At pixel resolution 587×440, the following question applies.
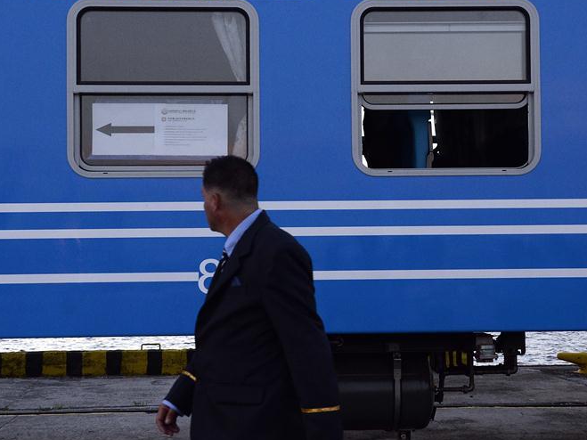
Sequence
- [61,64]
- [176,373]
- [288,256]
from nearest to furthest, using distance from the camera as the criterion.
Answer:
1. [288,256]
2. [61,64]
3. [176,373]

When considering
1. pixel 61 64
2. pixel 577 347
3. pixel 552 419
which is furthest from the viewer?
pixel 577 347

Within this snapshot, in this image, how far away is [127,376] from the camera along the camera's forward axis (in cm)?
1056

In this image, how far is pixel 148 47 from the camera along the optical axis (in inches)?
192

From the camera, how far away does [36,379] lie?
10.4 m

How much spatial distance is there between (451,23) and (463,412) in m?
4.24

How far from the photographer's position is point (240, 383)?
2941 millimetres

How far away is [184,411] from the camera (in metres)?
3.30

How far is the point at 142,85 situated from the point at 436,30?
1646 mm

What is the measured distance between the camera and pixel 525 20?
4994 millimetres

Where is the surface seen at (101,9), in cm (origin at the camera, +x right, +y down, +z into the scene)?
(-104, -114, 483)

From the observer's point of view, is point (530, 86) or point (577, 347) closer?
point (530, 86)

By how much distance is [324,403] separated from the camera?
2.87 meters

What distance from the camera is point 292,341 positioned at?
288cm

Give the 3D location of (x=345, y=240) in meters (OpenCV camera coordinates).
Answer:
(0.28, 0.11, 4.84)

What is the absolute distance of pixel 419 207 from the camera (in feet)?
16.0

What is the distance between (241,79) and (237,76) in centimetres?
3

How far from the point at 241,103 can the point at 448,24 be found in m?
1.23

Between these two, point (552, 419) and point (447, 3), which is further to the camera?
point (552, 419)

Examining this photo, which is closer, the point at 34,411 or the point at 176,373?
the point at 34,411

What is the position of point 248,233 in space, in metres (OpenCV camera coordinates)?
(-0.15, 0.05, 3.05)

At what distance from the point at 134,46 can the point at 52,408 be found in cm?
469

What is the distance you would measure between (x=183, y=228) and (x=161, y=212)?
15 centimetres
